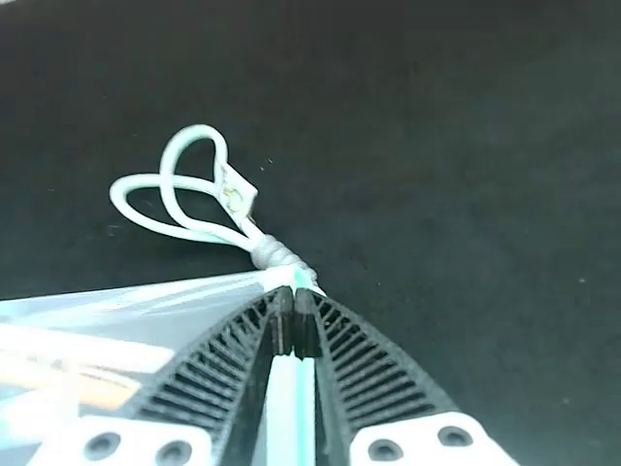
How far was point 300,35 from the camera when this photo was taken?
0.272 m

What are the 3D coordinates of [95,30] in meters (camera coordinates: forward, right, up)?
(0.337, -0.163, 0.148)

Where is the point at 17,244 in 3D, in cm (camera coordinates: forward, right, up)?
(26.1, -17.2, -1.1)

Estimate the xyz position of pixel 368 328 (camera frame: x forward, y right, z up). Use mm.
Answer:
(107, 15, -25)

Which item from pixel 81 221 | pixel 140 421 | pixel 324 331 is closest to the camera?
pixel 140 421

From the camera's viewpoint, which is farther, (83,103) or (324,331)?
(83,103)

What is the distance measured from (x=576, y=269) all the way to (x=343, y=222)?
0.317 feet

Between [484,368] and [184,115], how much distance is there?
0.697ft

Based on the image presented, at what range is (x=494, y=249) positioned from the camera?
7.25 inches

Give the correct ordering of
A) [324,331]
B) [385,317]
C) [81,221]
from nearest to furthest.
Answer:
[324,331] < [385,317] < [81,221]

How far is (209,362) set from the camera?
10.0 centimetres

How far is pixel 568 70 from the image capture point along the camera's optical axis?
21.2 centimetres

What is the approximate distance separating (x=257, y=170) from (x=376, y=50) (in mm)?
96

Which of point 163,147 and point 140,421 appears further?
point 163,147

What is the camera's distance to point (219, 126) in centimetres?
25.6

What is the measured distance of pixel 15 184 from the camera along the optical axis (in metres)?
0.285

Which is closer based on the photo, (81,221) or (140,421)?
(140,421)

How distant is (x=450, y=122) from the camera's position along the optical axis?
216 millimetres

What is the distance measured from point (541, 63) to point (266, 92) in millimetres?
145

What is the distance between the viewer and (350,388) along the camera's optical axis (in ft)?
0.298

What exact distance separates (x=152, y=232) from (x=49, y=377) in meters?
0.082

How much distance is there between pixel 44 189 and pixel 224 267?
0.145 m

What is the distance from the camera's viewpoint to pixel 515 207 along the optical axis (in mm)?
189
